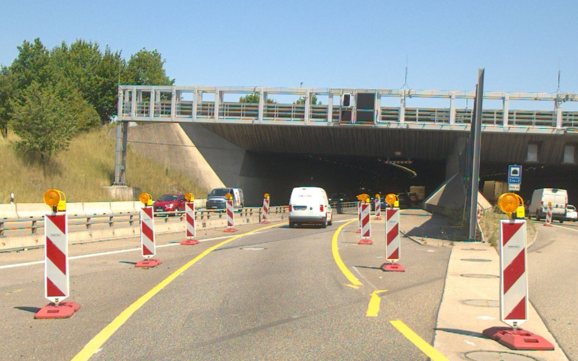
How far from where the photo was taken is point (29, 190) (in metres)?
50.5

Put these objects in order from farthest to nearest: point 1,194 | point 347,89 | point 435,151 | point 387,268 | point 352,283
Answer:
point 435,151, point 347,89, point 1,194, point 387,268, point 352,283

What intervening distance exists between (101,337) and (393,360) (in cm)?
303

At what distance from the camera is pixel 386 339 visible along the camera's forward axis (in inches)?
322

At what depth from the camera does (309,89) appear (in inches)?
2294

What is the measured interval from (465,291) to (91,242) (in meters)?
14.2

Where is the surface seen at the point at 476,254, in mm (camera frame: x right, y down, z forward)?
(5006, 1899, 20484)

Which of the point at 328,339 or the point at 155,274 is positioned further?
the point at 155,274

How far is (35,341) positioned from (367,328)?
3641 mm

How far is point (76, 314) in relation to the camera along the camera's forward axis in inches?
368

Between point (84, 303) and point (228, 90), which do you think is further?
point (228, 90)

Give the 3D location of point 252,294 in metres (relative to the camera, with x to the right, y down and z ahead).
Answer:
(-0.56, 1.67, 11.63)

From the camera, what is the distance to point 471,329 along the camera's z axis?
8892mm

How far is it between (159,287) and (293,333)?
4468 millimetres

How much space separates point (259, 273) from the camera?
579 inches

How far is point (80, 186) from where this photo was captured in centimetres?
5659

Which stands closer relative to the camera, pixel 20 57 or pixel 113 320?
pixel 113 320

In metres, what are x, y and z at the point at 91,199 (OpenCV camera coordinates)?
(-14.33, 1.33, 54.36)

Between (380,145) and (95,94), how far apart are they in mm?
29445

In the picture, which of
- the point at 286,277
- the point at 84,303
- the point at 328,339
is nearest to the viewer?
the point at 328,339

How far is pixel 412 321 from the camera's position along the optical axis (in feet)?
30.6

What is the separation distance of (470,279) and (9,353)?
9.34 meters

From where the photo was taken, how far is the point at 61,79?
67.2 meters
